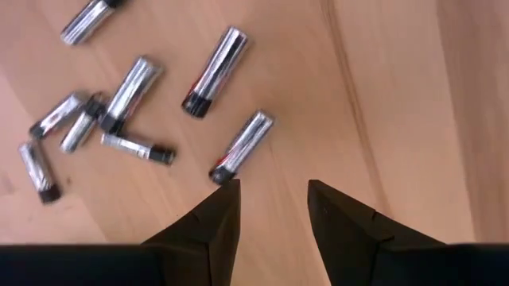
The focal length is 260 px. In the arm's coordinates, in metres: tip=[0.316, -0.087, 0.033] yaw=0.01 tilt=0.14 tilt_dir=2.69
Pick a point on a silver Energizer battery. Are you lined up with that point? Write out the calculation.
Silver Energizer battery: pixel (223, 59)
Going straight down, the gripper lands at: (283, 158)
Gap right in the picture ≈ -0.030 m
Gap up in the picture ≈ 0.053 m
Picture right, in the arm's axes = (cos(yaw), sin(yaw)) = (cos(0.01), sin(0.01)) = (1.000, 0.010)
Picture up, in the arm's axes = (-sin(yaw), cos(yaw)) = (-0.010, 1.000)
Move = gap right · picture right + gap up · picture up = -0.030 · (1.000, 0.010) + 0.053 · (-0.010, 1.000) = (-0.031, 0.053) m
New position = tip + move = (0.316, -0.087) + (-0.031, 0.053) = (0.285, -0.034) m
Length of the move = √((-0.031)² + 0.053²) = 0.061 m
Lined up (within 0.02 m)? 0.061 ≥ 0.02, so no
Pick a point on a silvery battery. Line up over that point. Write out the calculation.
Silvery battery: pixel (71, 104)
Going straight down, the gripper lands at: (283, 158)
Gap right in the picture ≈ -0.123 m
Gap up in the picture ≈ 0.030 m
Picture right, in the arm's axes = (cos(yaw), sin(yaw)) = (cos(0.01), sin(0.01)) = (1.000, 0.010)
Picture up, in the arm's axes = (-sin(yaw), cos(yaw)) = (-0.010, 1.000)
Move = gap right · picture right + gap up · picture up = -0.123 · (1.000, 0.010) + 0.030 · (-0.010, 1.000) = (-0.123, 0.029) m
New position = tip + move = (0.316, -0.087) + (-0.123, 0.029) = (0.193, -0.058) m
Length of the move = √((-0.123)² + 0.029²) = 0.126 m
Lined up already (within 0.02 m)? 0.126 ≥ 0.02, so no
